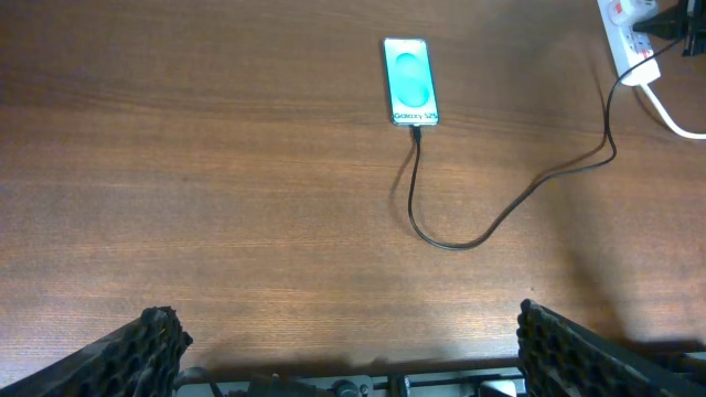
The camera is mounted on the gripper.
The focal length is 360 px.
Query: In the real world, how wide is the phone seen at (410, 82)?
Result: approx. 6.8 cm
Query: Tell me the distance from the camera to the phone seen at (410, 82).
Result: approx. 53.3 cm
